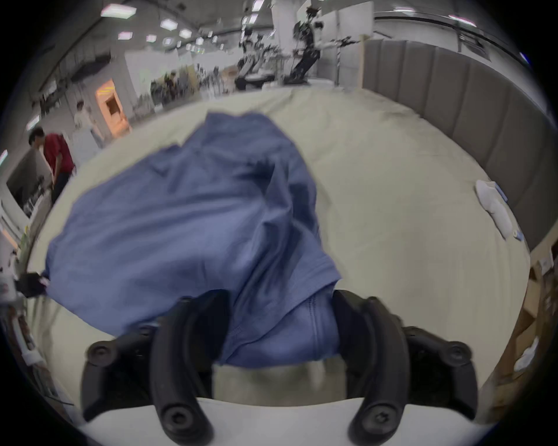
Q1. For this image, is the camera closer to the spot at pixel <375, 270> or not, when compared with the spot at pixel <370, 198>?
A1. yes

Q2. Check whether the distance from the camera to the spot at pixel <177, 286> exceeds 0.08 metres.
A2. yes

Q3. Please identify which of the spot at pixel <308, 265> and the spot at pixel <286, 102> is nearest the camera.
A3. spot at pixel <308, 265>

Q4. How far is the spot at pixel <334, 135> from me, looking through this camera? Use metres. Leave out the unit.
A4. 0.256

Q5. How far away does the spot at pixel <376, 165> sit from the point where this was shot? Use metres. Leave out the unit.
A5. 0.199

